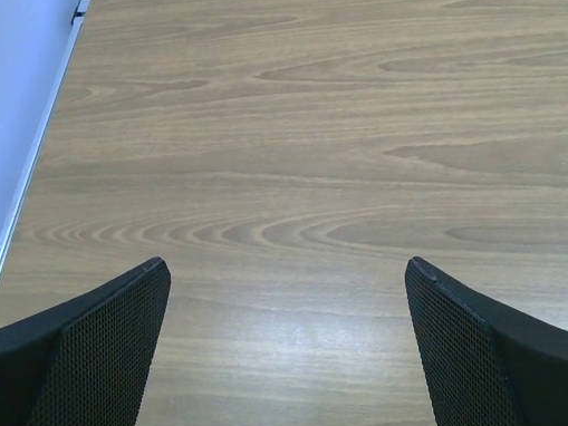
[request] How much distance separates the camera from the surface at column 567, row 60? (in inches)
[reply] 14.7 inches
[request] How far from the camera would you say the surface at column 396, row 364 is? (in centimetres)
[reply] 31.7 centimetres
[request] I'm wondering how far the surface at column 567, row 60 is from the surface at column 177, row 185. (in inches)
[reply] 14.6 inches
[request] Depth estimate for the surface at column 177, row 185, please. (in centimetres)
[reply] 41.6 centimetres
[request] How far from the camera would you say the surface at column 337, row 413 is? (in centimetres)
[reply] 31.4 centimetres
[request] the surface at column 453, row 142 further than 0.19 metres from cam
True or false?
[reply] true
